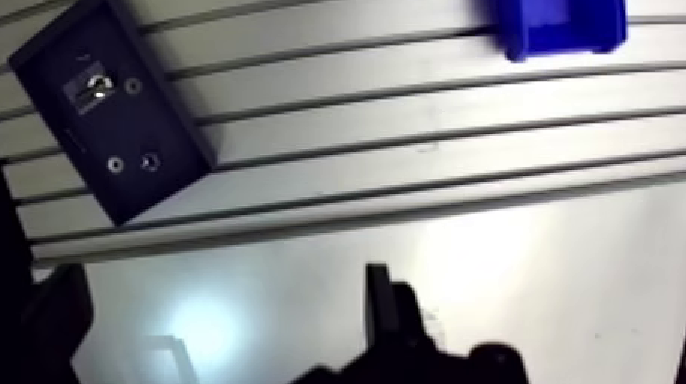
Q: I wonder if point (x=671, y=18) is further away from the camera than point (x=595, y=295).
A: no
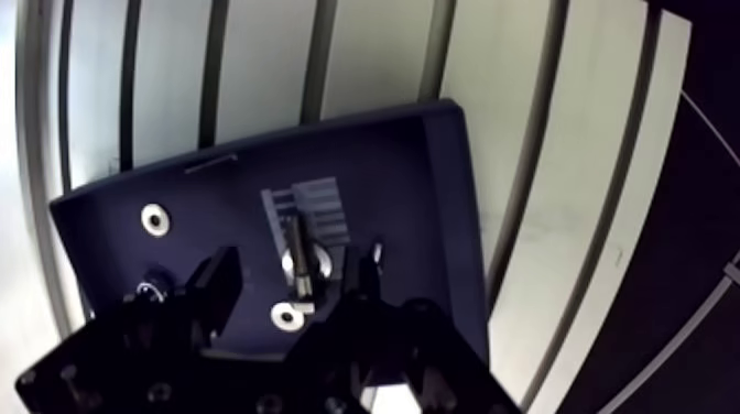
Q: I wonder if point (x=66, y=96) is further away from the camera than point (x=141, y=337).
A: yes
